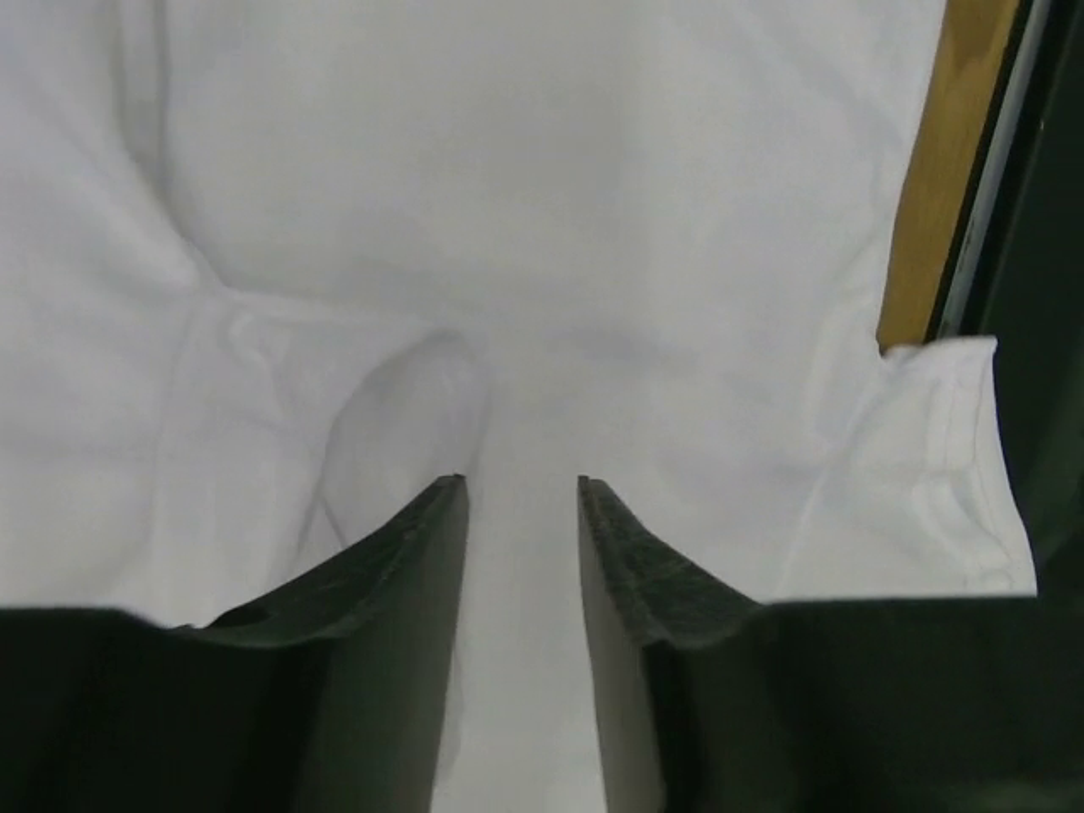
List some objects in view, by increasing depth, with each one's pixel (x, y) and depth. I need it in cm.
1. white cloth: [178, 446]; 18.6 cm
2. white cloth: [661, 231]; 19.9 cm

